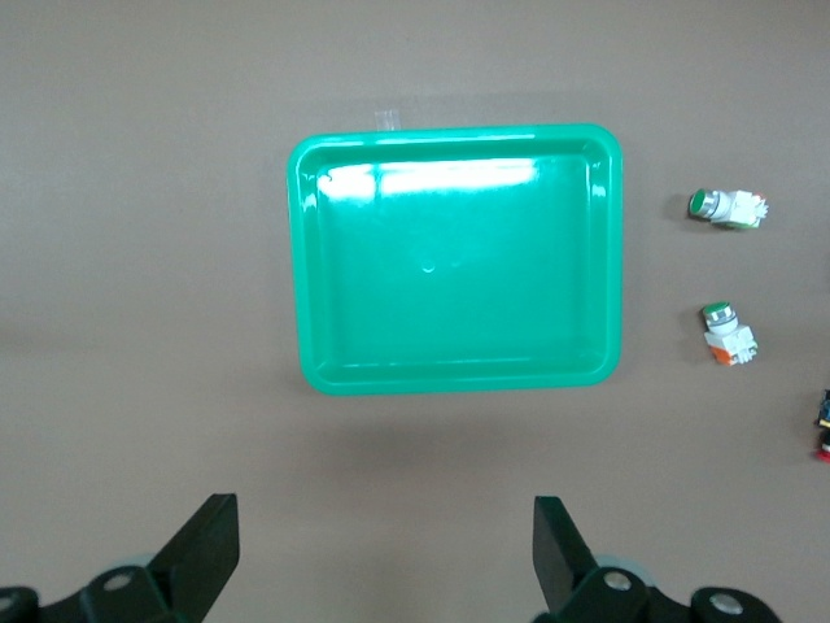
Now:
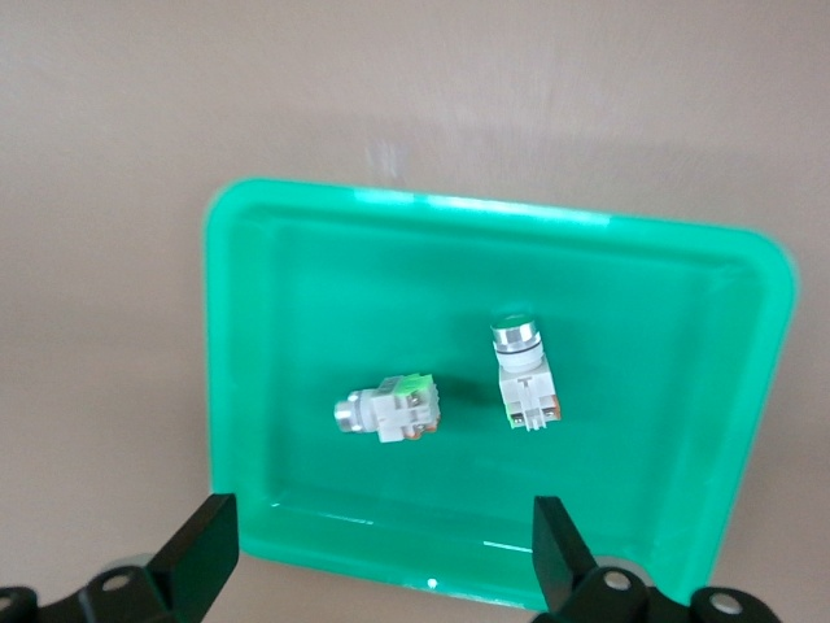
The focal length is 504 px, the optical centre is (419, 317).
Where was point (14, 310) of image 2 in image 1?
[139, 262]
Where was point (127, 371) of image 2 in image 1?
[224, 292]
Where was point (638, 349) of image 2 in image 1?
[552, 209]
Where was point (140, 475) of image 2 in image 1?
[234, 373]
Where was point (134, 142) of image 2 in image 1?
[226, 133]
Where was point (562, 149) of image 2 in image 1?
[486, 101]
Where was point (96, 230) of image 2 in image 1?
[201, 194]
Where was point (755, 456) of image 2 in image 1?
[633, 264]
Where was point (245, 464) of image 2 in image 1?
[318, 335]
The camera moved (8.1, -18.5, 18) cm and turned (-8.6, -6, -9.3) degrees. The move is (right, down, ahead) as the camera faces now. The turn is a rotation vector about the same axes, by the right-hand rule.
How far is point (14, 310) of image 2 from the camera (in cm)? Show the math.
Same point in image 1: (139, 262)
Lens distortion: small
Without the rotation = (139, 262) rotated by (8.6, 6, 9.3) degrees = (214, 148)
Disparity in x = 214 - 14 = 200 px
Pixels from centre = 214 - 419 = -205 px
Depth = (focal length * move right - pixels from centre * move ahead) / disparity = (504 * 8.1 - (-205) * 18) / 200 = (4082.4 - (-3690)) / 200 = 7772.4 / 200 = 38.9 cm
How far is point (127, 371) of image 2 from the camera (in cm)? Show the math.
Same point in image 1: (224, 292)
Lens distortion: small
Without the rotation = (224, 292) rotated by (8.6, 6, 9.3) degrees = (291, 190)
Disparity in y = 190 - 371 = -181 px
Pixels from centre = 190 - 317 = -127 px
Depth = (focal length * move down - pixels from centre * move ahead) / disparity = (504 * (-18.5) - (-127) * 18) / (-181) = (-9324 - (-2286)) / (-181) = -7038 / (-181) = 38.9 cm
